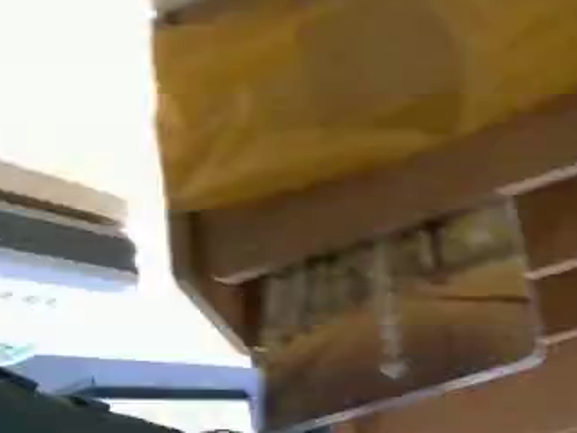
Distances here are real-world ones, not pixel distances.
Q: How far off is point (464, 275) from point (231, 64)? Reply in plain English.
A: Roughly 78 millimeters.
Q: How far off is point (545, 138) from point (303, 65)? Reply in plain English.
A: Roughly 58 millimeters.
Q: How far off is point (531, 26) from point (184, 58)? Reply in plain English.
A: Roughly 83 millimeters.
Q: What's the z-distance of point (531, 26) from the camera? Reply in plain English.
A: About 160 millimeters from the camera.
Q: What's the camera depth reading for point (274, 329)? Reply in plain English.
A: The camera is 163 millimeters from point (274, 329).
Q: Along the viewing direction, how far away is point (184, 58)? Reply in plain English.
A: Around 196 millimeters.
